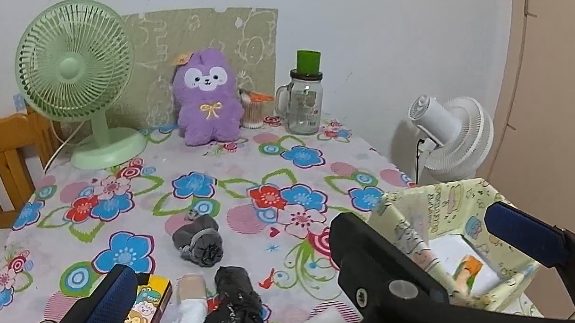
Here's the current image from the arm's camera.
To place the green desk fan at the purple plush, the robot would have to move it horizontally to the right in the image.
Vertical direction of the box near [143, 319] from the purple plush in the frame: down
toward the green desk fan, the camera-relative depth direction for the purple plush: closer
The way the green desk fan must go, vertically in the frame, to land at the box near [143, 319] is down.
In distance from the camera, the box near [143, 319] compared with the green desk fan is closer.
